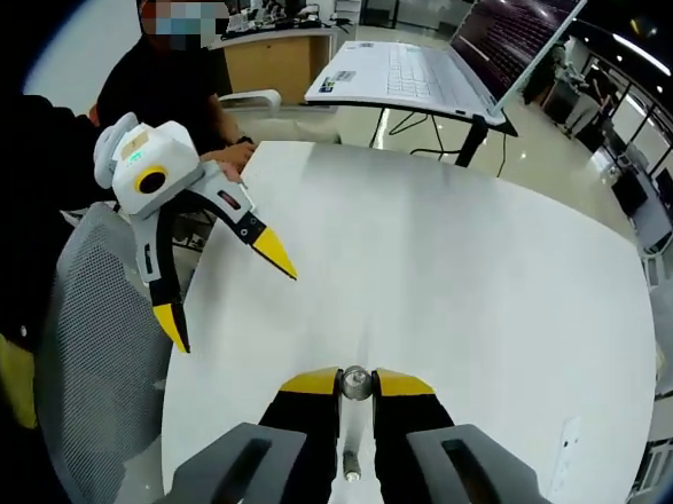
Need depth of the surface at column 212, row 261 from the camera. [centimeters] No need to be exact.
About 30 cm.
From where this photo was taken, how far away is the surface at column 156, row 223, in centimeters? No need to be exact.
Its depth is about 17 cm.
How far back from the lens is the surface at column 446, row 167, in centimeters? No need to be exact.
The surface at column 446, row 167 sits about 39 cm away.
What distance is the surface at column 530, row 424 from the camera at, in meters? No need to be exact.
0.18 m.
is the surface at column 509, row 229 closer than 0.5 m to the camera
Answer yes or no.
yes
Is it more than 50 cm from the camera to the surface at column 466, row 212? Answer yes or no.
no
